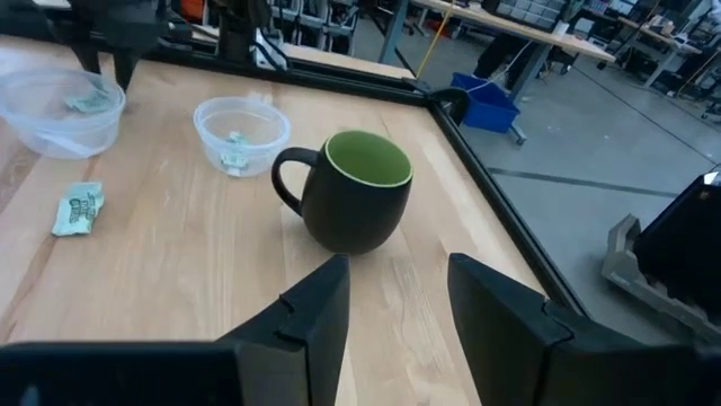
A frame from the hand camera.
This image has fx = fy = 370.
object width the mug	11.6 cm
